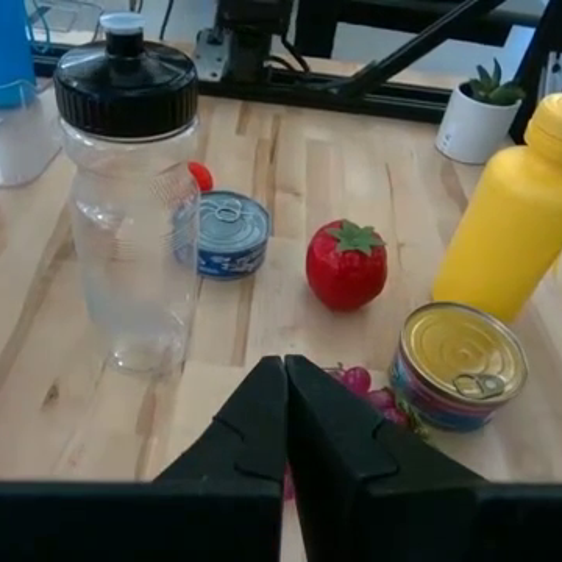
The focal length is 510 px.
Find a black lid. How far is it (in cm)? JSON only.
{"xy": [125, 78], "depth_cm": 22.0}
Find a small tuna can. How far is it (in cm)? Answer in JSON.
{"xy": [458, 369], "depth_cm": 33.4}
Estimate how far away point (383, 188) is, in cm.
55.3
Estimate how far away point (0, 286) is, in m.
0.407
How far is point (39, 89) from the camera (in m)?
0.653
